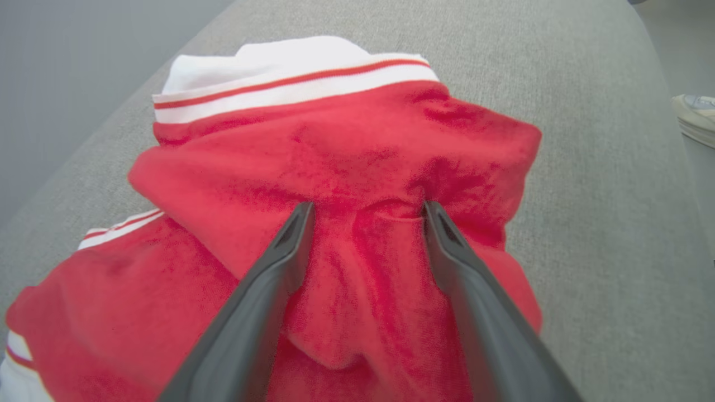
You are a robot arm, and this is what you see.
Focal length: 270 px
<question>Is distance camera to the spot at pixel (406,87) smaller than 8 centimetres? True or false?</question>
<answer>false</answer>
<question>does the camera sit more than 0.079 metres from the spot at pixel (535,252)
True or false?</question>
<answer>true</answer>
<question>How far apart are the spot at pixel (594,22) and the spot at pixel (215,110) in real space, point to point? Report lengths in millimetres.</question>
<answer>346 millimetres</answer>
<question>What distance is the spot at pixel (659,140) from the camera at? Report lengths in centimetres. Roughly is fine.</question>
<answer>19 centimetres</answer>
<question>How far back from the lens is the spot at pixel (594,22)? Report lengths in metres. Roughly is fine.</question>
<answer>0.25 metres</answer>
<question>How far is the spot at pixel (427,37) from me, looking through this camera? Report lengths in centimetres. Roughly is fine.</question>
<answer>28 centimetres</answer>
